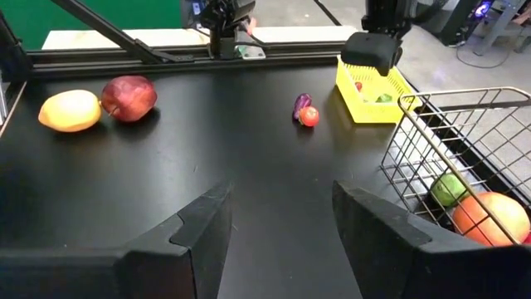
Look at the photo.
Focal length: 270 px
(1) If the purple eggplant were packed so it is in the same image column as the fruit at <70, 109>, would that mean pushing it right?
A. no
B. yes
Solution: A.
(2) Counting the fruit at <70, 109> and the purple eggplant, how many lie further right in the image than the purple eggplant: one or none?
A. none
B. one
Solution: A.
